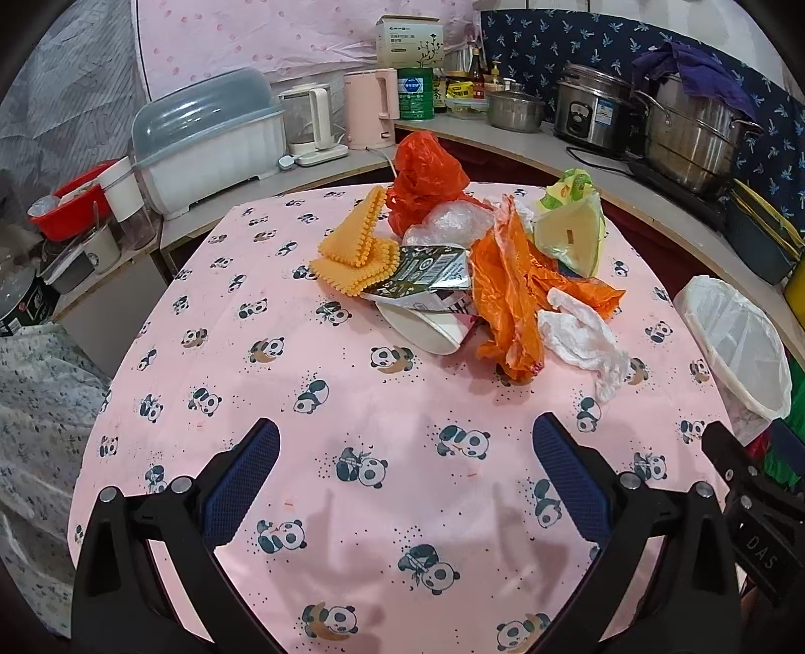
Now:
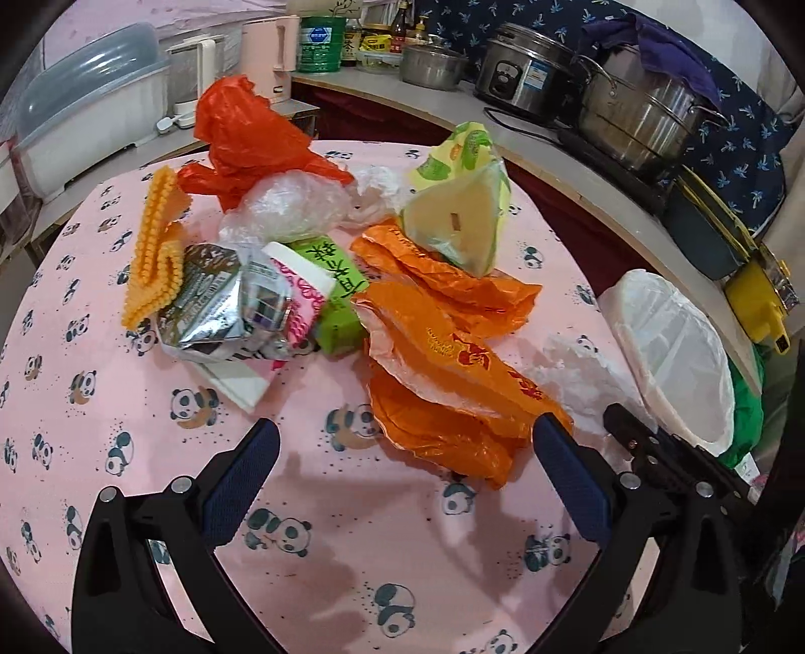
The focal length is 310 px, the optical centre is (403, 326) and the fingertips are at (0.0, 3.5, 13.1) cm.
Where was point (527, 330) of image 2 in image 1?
[619, 318]
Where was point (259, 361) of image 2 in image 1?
[463, 315]
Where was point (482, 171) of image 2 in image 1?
[586, 200]
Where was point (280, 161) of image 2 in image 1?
[453, 192]
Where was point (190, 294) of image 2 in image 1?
[409, 271]
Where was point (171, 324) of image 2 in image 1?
[400, 287]
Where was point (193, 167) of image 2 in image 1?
[395, 190]
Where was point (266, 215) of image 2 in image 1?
[448, 228]
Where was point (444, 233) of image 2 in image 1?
[562, 245]
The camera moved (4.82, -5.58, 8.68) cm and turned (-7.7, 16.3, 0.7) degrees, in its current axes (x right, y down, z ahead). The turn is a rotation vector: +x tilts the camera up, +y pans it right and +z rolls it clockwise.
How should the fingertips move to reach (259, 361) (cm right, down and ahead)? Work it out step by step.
Same point in image 1: (463, 315)
Lens distortion: too large to triangulate
Depth by eye ~ 13.8 cm
Right of the camera ~ -7.0 cm
Down from the camera ~ 1.7 cm
From the fingertips = (right, down, depth) - fingertips = (-7.0, 1.7, 13.8) - (0.0, 3.5, 13.1) = (-7.0, -1.8, 0.7) cm
Would closing now pinch that exact spot? no
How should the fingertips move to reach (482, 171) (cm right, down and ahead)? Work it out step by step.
Same point in image 1: (586, 200)
Lens distortion: too large to triangulate
Depth by eye ~ 18.5 cm
Right of the camera ~ 5.3 cm
Down from the camera ~ -10.4 cm
From the fingertips = (right, down, depth) - fingertips = (5.3, -10.4, 18.5) - (0.0, 3.5, 13.1) = (5.3, -13.9, 5.4) cm
Would closing now pinch that exact spot? no
